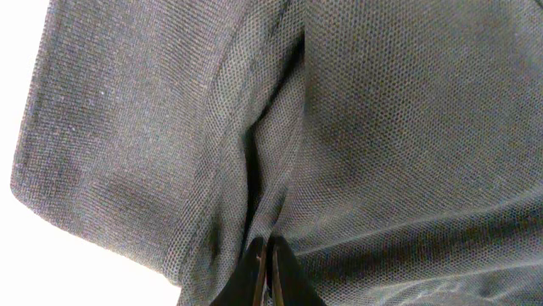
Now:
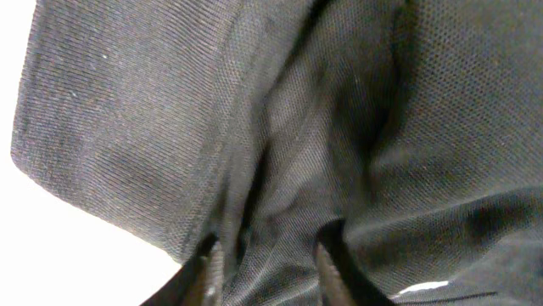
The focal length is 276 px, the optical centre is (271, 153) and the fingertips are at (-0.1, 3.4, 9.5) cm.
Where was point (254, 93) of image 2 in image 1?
[242, 125]
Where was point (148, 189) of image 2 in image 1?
[145, 214]
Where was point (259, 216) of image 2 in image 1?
[249, 240]
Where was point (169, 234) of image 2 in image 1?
[167, 256]
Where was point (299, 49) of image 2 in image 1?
[283, 85]
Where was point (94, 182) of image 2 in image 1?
[92, 210]
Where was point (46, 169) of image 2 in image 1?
[44, 199]
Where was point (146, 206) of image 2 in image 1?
[144, 231]
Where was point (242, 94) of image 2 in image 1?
[230, 127]
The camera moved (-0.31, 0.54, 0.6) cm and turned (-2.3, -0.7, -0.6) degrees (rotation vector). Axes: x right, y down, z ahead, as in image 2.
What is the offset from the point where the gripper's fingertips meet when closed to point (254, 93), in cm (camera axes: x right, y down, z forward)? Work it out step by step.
In image 1: (242, 125)
Lens distortion: small
Corrected for the turn = (242, 125) rotated by (2.3, 0.7, 0.6) degrees = (246, 114)
Parallax in y = 114 − 93 = 21 px
Pixels from centre = 114 − 153 = -39 px
Depth = (focal length × move down − pixels from centre × move ahead) / parallax = (276 × 0.54 − (-39) × 0.6) / 21 = (149.04 − (-23.4)) / 21 = 172.44 / 21 = 8.2 cm
Right of the camera = (x − centre x) × depth / focal length = (254 − 271) × 8.2 / 276 = -0.5 cm
Down from the camera = (y − centre y) × depth / focal length = (93 − 153) × 8.2 / 276 = -1.8 cm
Offset = (right, down, depth) − fingertips = (-0.5, -1.8, 8.2) − (-0.1, 3.4, 9.5) = (-0.4, -5.2, -1.3) cm
Between the fingers? no
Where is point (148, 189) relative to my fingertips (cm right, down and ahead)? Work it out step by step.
In image 1: (145, 214)
Lens distortion: small
Corrected for the turn = (145, 214) rotated by (2.3, 0.7, 0.6) degrees = (149, 201)
Parallax in y = 201 − 189 = 12 px
Pixels from centre = 201 − 153 = 48 px
Depth = (focal length × move down − pixels from centre × move ahead) / parallax = (276 × 0.54 − 48 × 0.6) / 12 = (149.04 − 28.8) / 12 = 120.24 / 12 = 10.0 cm
Right of the camera = (x − centre x) × depth / focal length = (148 − 271) × 10.0 / 276 = -4.5 cm
Down from the camera = (y − centre y) × depth / focal length = (189 − 153) × 10.0 / 276 = 1.3 cm
Offset = (right, down, depth) − fingertips = (-4.5, 1.3, 10.0) − (-0.1, 3.4, 9.5) = (-4.4, -2.1, 0.5) cm
Between the fingers? maybe
